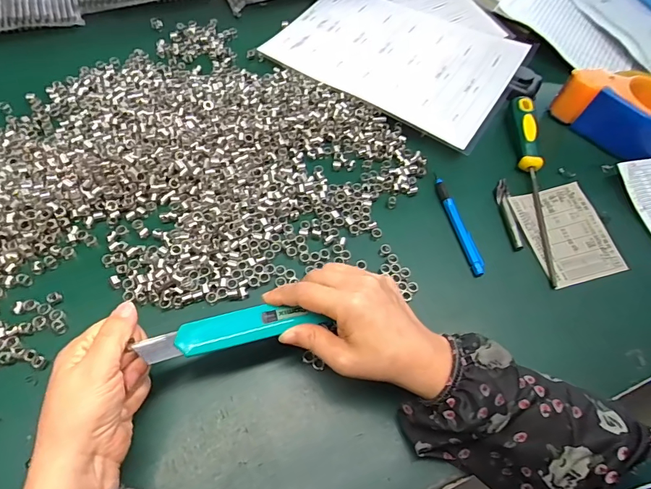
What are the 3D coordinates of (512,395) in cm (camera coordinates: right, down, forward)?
(13.1, 10.6, 28.7)

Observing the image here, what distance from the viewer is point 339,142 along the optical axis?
0.477 metres

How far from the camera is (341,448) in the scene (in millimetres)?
325

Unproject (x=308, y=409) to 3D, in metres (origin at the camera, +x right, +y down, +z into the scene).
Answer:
(-0.014, 0.136, 0.338)

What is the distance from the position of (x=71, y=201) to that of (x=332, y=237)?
25.7 centimetres

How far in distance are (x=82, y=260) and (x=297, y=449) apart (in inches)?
10.36

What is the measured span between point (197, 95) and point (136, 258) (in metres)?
0.208

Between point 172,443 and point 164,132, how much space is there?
30.6 centimetres

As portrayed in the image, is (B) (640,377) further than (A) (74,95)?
No

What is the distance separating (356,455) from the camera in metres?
0.324

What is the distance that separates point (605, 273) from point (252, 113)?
16.57 inches

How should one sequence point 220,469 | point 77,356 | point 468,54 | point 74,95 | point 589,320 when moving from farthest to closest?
point 468,54 > point 74,95 > point 589,320 > point 220,469 > point 77,356

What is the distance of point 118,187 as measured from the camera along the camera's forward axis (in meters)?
0.414

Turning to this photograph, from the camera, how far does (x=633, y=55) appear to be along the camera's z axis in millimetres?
608

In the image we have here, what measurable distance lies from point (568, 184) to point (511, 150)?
0.244 feet

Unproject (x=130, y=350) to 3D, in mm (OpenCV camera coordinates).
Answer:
(-133, 73, 281)

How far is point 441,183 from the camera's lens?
456mm

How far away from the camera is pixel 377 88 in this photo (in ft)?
1.691

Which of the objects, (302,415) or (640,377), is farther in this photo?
(640,377)

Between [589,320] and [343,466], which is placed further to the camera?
[589,320]

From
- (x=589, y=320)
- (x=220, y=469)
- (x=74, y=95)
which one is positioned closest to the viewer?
(x=220, y=469)

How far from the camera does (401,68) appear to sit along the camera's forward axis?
536 millimetres

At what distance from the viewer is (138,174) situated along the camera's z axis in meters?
0.417
